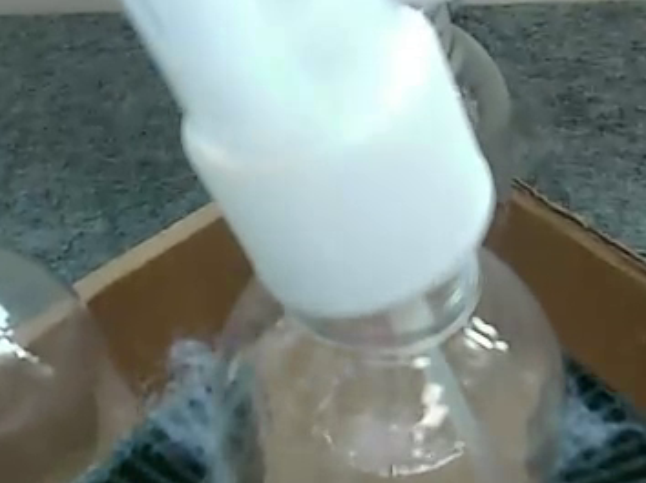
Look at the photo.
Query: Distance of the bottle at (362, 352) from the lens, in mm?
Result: approx. 87 mm
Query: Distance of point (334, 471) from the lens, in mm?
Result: approx. 91 mm
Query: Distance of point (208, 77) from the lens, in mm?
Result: approx. 72 mm
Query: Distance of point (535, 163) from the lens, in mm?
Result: approx. 255 mm
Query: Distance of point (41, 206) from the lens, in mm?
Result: approx. 266 mm
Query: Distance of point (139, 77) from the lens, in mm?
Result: approx. 312 mm
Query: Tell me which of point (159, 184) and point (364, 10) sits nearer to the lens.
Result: point (364, 10)
